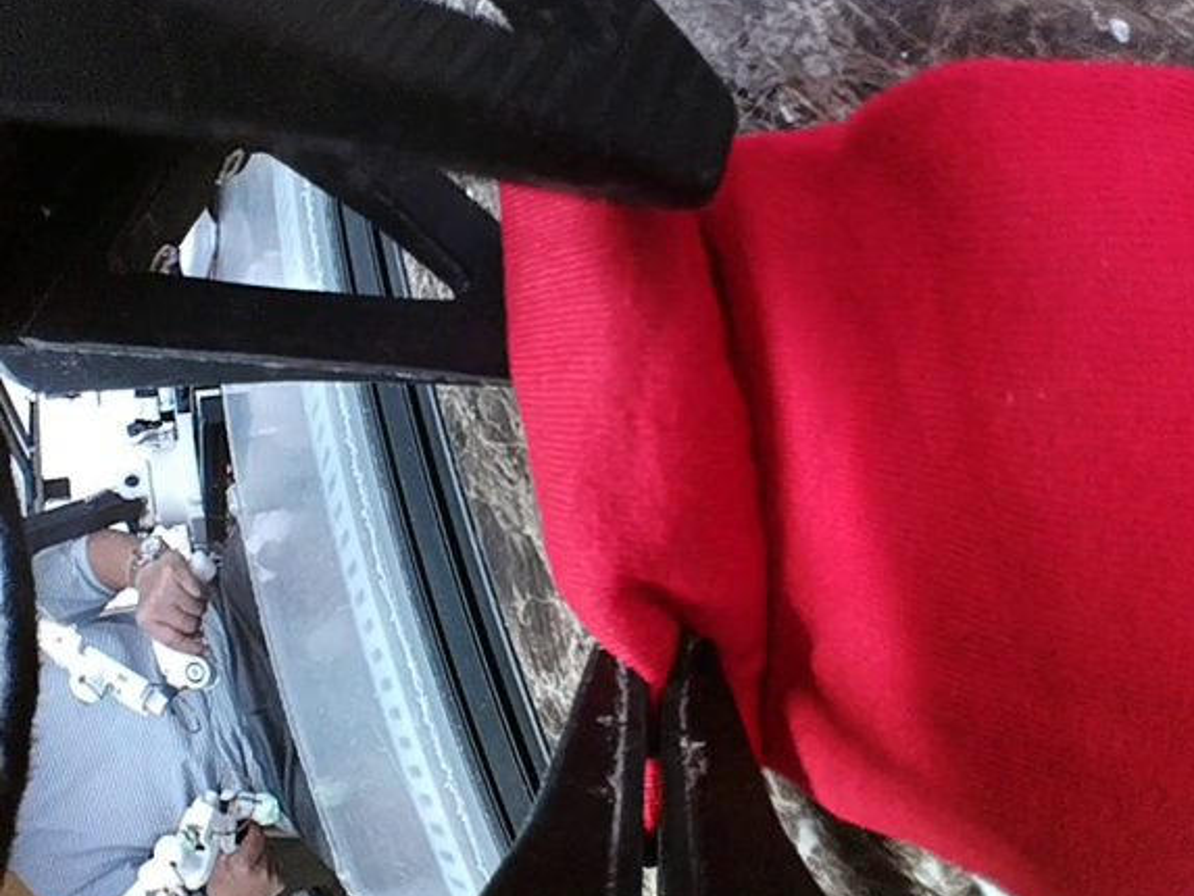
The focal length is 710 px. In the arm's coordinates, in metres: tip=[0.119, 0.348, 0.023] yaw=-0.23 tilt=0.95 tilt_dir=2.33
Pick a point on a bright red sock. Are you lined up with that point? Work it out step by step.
Bright red sock: pixel (947, 421)
Where the gripper would land, going straight down: (729, 646)
Error right in the picture: about 0.027 m
Error up in the picture: about 0.032 m
Picture right, in the arm's axes = (cos(yaw), sin(yaw)) = (cos(-0.23), sin(-0.23)) = (0.974, -0.228)
Picture up, in the arm's axes = (-sin(yaw), cos(yaw)) = (0.228, 0.974)
Move = error right * picture right + error up * picture up = 0.027 * (0.974, -0.228) + 0.032 * (0.228, 0.974) = (0.034, 0.025) m
Target = tip + move = (0.119, 0.348) + (0.034, 0.025) = (0.153, 0.373) m
Length of the move = sqrt(0.034^2 + 0.025^2) = 0.042 m
Lined up (within 0.02 m)? 0.042 >= 0.02, so no
